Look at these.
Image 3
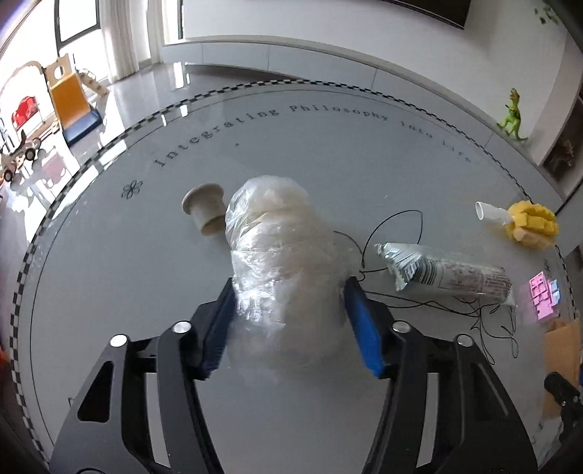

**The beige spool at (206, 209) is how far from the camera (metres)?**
Depth: 0.137m.

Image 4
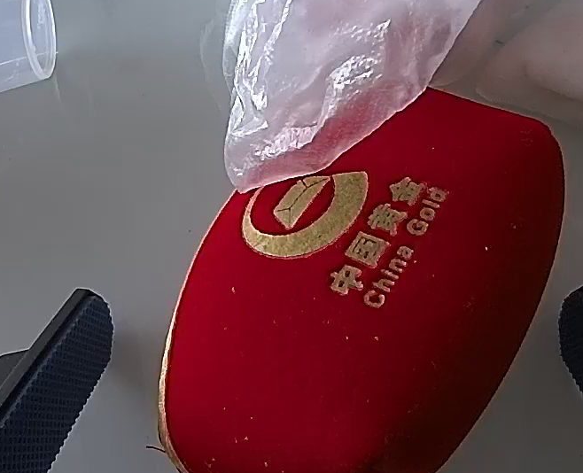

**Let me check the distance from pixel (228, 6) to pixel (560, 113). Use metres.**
Best guess: 0.108m.

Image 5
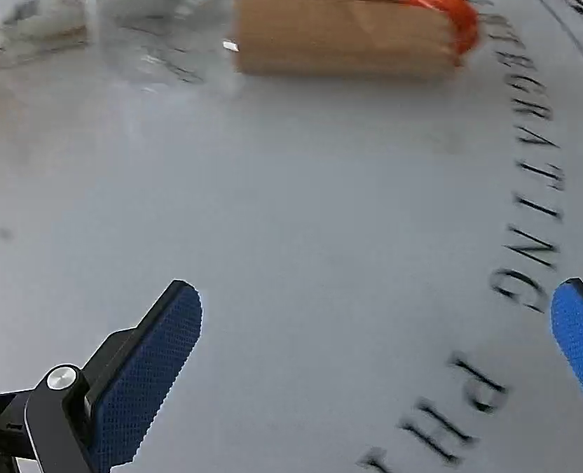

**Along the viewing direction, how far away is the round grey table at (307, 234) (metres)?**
The round grey table at (307, 234) sits about 0.165m away.

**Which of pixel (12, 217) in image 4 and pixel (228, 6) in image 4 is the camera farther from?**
Pixel (228, 6) in image 4 is further away.

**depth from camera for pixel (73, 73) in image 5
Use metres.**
About 0.202m.

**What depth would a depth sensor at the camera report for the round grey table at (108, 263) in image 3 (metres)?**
Approximately 0.129m.

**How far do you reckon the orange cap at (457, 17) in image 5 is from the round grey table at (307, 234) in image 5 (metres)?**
It comes to 0.124m.

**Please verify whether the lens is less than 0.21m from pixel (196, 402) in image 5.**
Yes

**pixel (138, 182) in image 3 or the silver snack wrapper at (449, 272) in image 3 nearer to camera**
The silver snack wrapper at (449, 272) in image 3 sits closer.

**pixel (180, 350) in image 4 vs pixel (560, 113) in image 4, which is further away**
Pixel (560, 113) in image 4, it's more distant.

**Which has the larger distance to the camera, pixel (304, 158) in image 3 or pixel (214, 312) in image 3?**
That's pixel (304, 158) in image 3.

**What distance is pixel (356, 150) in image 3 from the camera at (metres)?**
Roughly 0.227m from the viewpoint.

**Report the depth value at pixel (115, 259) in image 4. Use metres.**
Close to 0.127m.

